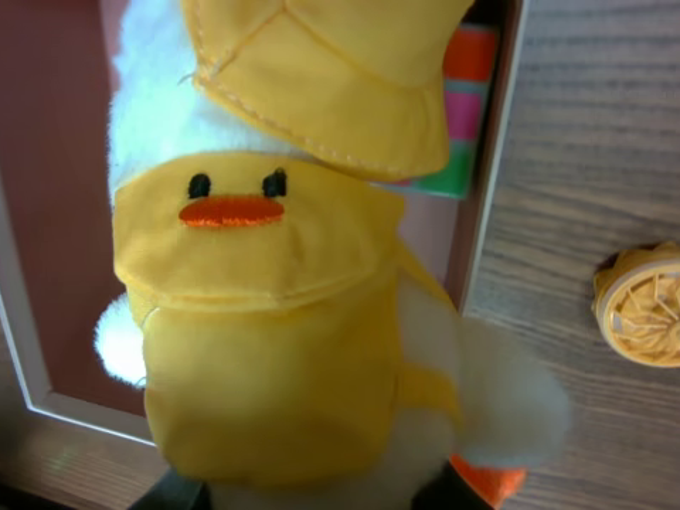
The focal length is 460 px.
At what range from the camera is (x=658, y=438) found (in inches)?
9.80

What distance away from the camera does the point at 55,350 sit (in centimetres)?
22.3

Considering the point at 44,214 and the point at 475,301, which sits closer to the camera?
the point at 44,214

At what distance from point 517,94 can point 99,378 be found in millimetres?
241

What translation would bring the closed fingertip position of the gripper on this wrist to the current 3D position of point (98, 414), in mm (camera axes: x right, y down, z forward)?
(-110, 43, 119)

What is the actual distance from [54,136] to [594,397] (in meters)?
0.30

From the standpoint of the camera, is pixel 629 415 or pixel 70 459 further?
pixel 70 459

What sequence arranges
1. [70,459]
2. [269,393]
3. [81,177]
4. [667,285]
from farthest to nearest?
[70,459] → [81,177] → [667,285] → [269,393]

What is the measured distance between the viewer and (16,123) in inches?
7.34

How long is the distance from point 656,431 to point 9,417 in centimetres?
47.3

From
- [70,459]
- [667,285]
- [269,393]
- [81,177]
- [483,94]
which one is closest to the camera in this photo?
[269,393]

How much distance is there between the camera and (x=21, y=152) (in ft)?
0.63

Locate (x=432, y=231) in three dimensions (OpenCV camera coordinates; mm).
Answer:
(45, -11, 230)

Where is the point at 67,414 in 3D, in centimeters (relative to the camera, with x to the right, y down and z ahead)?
(-13.2, 7.7, 21.2)

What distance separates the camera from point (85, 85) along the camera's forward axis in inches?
8.83

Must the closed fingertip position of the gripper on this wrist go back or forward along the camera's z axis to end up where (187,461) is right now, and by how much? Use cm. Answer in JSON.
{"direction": "back", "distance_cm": 3.8}

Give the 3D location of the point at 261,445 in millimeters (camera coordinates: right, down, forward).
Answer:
(-10, 24, 57)

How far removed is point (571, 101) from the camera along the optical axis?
19.7cm

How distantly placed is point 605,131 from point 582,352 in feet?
0.36

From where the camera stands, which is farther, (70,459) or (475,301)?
(70,459)

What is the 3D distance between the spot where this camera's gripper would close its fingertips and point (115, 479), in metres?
0.37

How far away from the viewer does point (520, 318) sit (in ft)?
0.79

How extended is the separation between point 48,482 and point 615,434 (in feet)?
1.50

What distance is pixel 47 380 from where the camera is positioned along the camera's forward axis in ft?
0.71

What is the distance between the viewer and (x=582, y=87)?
194mm

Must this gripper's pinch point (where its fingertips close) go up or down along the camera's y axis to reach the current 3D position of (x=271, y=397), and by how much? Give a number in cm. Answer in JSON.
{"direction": "up", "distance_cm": 1.7}

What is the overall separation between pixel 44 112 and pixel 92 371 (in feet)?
0.43
